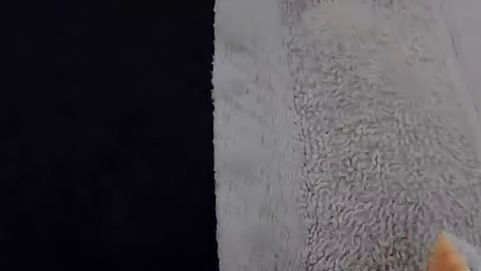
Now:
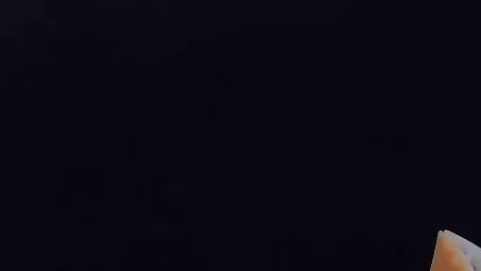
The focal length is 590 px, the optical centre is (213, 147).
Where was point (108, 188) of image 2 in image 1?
out of view
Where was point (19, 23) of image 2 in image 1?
out of view
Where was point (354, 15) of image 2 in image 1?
out of view
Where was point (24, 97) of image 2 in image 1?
out of view
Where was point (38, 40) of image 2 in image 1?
out of view
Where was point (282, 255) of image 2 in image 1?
out of view
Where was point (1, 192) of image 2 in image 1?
out of view
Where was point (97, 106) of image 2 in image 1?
out of view
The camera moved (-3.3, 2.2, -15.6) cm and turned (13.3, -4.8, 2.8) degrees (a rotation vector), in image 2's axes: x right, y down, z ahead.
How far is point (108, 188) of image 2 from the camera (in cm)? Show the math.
In image 1: out of view, so can't triangulate
Estimated depth ≈ 29.2 cm
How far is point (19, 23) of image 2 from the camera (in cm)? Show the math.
In image 1: out of view, so can't triangulate
Estimated depth ≈ 38.6 cm
